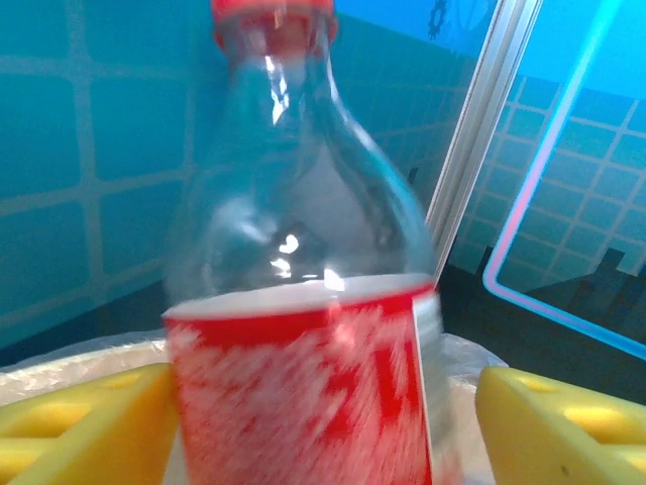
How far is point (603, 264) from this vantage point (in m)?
0.446

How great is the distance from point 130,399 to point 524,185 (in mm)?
490

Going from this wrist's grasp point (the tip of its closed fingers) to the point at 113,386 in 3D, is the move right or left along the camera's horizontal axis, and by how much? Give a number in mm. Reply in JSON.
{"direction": "left", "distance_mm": 43}

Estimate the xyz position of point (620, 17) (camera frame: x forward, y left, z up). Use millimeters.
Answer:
(378, -288, 217)

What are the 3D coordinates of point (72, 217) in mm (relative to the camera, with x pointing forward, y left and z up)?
(118, 76, 7)

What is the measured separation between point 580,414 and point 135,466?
83mm

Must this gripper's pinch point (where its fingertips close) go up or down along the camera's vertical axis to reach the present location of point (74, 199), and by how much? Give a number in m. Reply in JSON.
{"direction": "up", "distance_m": 0.047}

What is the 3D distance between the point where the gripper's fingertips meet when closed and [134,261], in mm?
91

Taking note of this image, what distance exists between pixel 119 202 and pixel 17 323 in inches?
1.83

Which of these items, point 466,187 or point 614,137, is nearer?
point 614,137

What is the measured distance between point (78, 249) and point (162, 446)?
7.1 cm

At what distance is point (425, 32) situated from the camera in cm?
28.1

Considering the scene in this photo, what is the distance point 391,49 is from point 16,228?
8.81 inches

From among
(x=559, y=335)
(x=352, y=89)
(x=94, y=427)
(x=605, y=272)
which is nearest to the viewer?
(x=94, y=427)

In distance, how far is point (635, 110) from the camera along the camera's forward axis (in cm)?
39.2

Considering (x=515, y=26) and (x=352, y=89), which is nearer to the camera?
(x=352, y=89)

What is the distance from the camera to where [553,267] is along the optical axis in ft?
1.558

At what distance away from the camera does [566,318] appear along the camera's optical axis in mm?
484

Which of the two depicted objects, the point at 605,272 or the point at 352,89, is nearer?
the point at 352,89

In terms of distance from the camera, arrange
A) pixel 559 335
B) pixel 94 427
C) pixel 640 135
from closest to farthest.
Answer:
pixel 94 427 < pixel 640 135 < pixel 559 335

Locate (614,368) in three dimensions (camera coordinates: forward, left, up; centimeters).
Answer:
(47.1, -35.3, -15.3)

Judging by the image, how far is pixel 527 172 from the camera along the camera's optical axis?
460mm

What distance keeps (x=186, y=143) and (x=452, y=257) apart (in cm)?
46.0

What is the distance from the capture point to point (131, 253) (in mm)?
142

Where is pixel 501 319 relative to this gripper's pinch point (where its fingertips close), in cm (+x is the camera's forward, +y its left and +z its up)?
(43.6, -24.0, -7.1)

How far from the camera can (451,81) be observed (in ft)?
1.225

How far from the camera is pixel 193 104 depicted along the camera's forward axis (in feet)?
0.453
